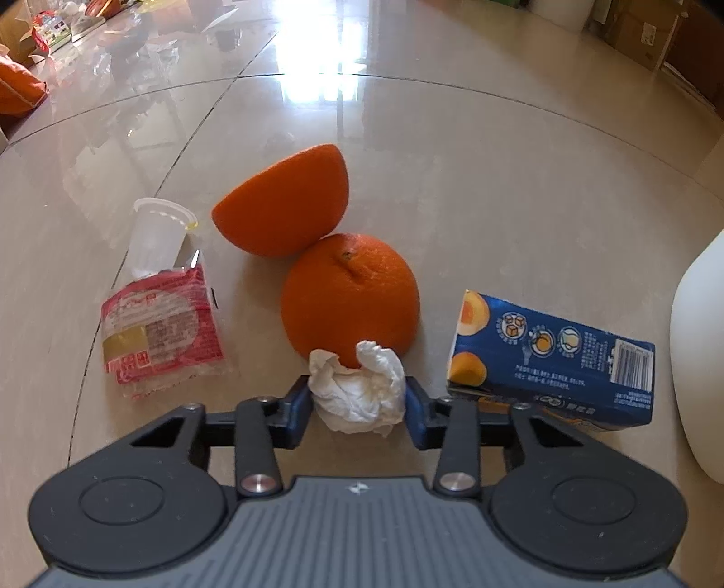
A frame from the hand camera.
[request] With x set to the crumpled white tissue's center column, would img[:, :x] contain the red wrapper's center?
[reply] yes
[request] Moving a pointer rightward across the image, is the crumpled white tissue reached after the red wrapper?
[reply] yes
